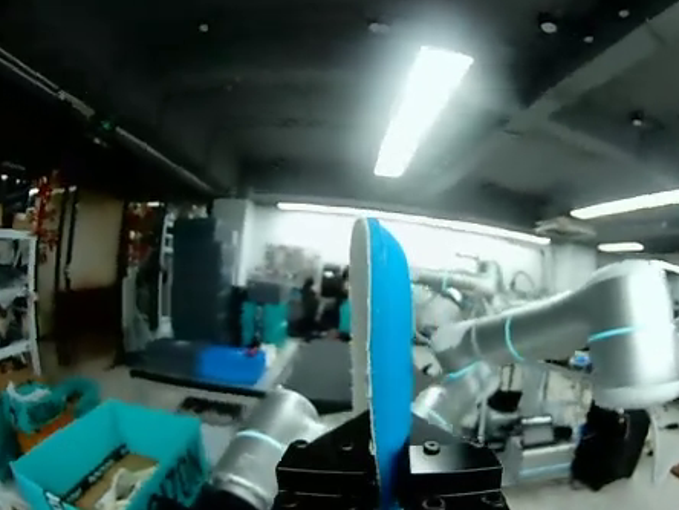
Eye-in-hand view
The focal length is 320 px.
Question: Depth reading at the spot at <201, 284>? Answer in a sentence.
Answer: The camera is 181 cm from the spot at <201, 284>.

Question: What's the camera depth reading for the spot at <120, 353>? Answer in a sentence.
Answer: It's 335 cm away.

Question: Which sits in front relative to the camera, the spot at <236, 339> or the spot at <358, 94>? Answer in a sentence.
Answer: The spot at <236, 339> is nearer.

Question: How far does the spot at <144, 460> lie from the point of view of this shot? Answer in a sentence.
Answer: It's roughly 60 cm from the lens.

Question: How far from the camera would you say the spot at <191, 112> is? Answer in a sentence.
Answer: I'd estimate 357 cm.

Question: Less than 600 cm between the lens and the spot at <165, 95>?
Answer: Yes.

